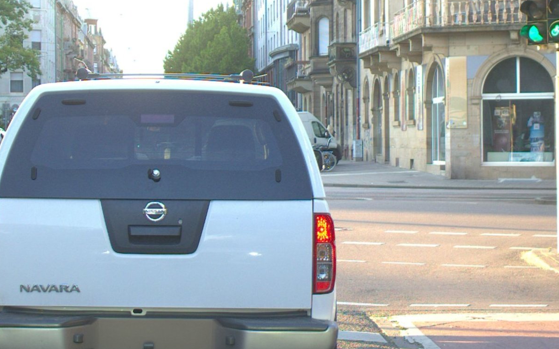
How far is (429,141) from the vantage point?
186 ft

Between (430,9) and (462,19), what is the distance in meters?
1.38

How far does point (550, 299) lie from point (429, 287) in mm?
1456

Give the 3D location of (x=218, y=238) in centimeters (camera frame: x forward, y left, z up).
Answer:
(733, 28, -29)

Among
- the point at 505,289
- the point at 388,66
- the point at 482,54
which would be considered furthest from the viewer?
the point at 388,66

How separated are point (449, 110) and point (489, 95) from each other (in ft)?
16.4

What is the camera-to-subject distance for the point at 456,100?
1983 inches

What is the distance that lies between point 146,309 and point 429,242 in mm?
13290

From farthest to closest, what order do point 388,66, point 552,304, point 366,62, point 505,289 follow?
point 366,62 > point 388,66 > point 505,289 > point 552,304

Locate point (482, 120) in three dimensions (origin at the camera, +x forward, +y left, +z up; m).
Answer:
(49.49, -6.27, 1.66)

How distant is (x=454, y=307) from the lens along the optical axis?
527 inches

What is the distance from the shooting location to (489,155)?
49.4m

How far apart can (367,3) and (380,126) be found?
26.8 feet

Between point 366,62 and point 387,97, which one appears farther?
point 366,62

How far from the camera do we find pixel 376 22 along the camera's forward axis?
72.0 meters

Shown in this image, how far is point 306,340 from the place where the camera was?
729 cm

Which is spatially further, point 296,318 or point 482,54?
point 482,54

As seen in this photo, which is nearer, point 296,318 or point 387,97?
point 296,318

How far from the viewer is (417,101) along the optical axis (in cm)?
5873

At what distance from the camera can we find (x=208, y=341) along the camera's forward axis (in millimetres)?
7342

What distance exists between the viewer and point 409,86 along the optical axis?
6175cm

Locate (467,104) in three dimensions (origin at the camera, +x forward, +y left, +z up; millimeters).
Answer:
(49584, -5825, 2145)

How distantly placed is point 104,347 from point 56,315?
275mm
